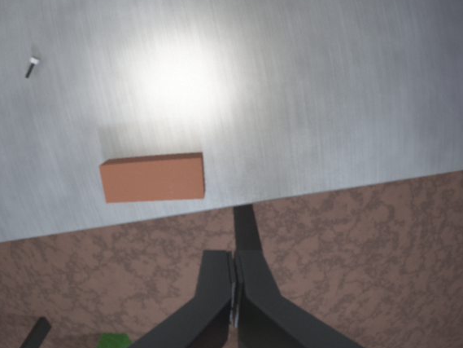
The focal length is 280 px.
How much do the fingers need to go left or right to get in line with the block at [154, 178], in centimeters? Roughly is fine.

Roughly 5 centimeters to the left.

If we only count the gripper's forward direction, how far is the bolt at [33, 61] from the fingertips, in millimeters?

123 millimeters in the pointing direction.

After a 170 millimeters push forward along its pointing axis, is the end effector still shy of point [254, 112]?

no

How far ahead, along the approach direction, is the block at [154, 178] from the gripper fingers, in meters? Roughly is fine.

About 0.11 meters, forward only.

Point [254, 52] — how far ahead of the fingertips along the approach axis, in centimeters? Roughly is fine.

Approx. 12 centimeters.

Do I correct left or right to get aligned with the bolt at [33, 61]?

Left!

